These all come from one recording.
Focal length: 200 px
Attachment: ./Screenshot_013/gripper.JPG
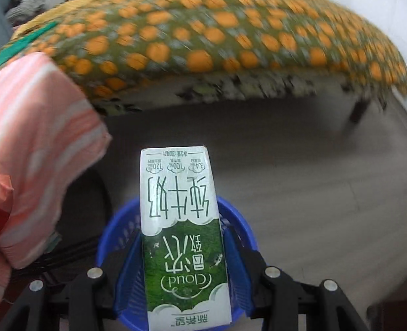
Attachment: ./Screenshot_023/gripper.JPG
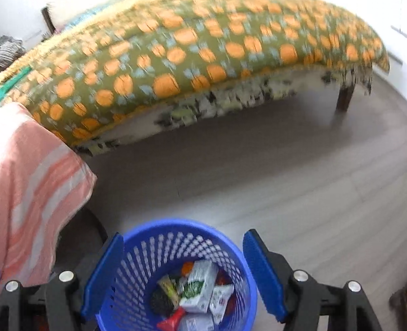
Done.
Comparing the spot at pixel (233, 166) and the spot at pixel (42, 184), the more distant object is the spot at pixel (233, 166).
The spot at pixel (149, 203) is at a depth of 63 cm.
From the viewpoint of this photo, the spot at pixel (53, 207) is 32 cm away.
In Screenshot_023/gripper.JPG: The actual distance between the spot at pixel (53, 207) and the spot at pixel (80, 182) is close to 10 cm.
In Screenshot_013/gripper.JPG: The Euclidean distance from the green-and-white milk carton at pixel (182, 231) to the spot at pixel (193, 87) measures 51 cm.
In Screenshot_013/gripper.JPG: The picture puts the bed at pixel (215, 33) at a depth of 37 cm.
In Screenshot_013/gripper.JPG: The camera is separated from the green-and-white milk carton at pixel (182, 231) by 11 cm.
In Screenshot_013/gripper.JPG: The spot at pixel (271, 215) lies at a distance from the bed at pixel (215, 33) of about 50 cm.
